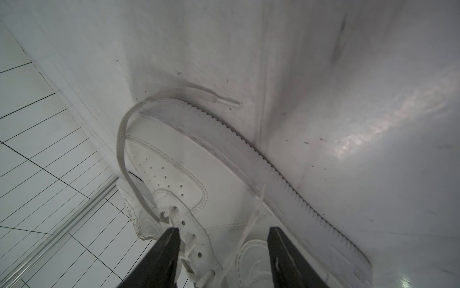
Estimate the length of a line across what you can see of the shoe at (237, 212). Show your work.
Real size ≈ 10.7 cm
Opposite edges: (187, 271), (275, 169)
Apparent size = sqrt((275 - 187)^2 + (271 - 169)^2) = 135 px
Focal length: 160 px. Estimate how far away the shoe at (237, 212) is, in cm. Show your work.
Depth = focal length * real size / apparent size = 160 * 10.7 / 135 = 12.7 cm
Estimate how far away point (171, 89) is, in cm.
14.1
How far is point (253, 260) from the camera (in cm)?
11.7
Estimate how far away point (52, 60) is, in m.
0.246
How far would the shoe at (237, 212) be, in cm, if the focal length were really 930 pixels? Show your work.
Depth = focal length * real size / apparent size = 930 * 10.7 / 135 = 73.7 cm
